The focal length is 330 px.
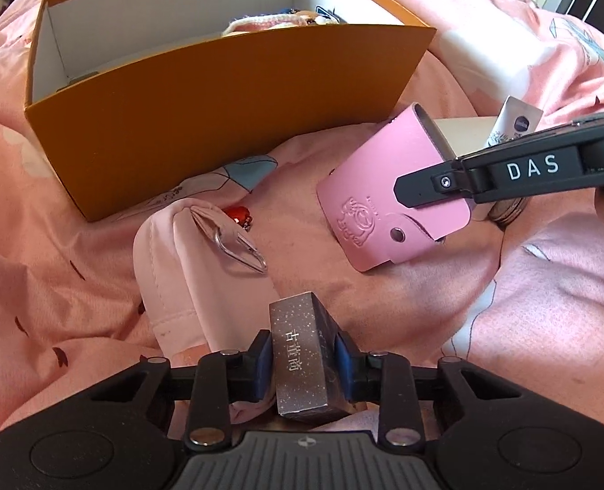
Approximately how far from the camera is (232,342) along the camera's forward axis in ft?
0.457

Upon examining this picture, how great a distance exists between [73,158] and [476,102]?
1.283ft

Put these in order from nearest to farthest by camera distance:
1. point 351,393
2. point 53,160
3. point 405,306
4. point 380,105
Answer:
point 351,393, point 53,160, point 405,306, point 380,105

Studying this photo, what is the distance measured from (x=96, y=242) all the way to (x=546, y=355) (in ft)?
0.838

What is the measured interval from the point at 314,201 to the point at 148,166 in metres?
0.121

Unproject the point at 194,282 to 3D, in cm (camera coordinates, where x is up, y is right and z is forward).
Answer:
(-1.7, -4.9, 14.5)

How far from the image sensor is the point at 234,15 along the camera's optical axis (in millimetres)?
332

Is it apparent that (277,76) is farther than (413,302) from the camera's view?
No

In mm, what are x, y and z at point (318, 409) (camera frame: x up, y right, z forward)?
(-64, 6, 119)

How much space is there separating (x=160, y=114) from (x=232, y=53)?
0.176 ft

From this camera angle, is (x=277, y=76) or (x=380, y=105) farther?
(x=380, y=105)

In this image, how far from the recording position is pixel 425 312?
0.717 ft

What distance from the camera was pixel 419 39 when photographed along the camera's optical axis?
0.737 ft

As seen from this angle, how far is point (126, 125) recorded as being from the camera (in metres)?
0.164

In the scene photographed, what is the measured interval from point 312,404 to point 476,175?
4.31 inches

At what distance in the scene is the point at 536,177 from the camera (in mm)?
91

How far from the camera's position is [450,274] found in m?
0.228

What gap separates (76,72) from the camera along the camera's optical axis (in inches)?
10.75

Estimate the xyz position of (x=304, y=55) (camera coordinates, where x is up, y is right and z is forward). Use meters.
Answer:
(0.123, 0.001, 0.191)

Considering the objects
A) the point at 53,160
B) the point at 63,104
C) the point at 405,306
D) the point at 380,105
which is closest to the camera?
the point at 63,104

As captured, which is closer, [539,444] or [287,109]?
[539,444]

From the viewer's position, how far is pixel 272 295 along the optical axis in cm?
19.8
